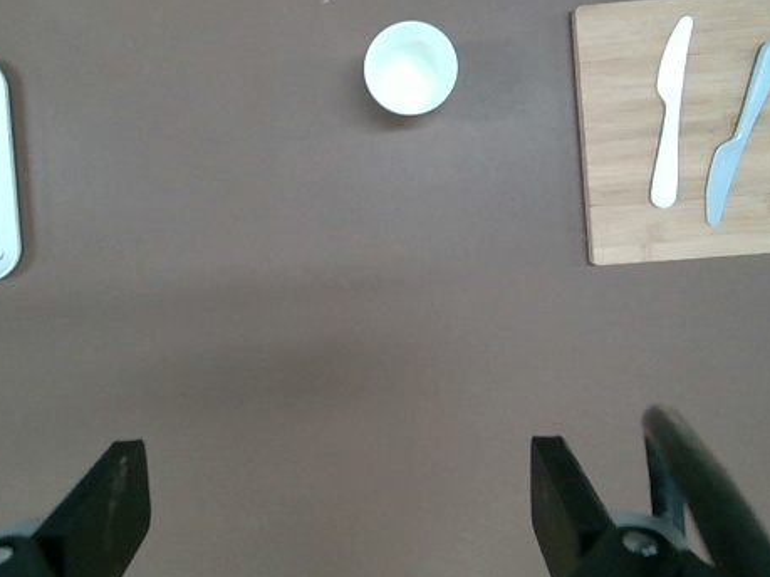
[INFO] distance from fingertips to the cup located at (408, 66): 0.43 m
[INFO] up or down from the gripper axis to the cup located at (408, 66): up
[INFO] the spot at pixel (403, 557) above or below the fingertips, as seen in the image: below
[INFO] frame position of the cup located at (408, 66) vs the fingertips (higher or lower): higher
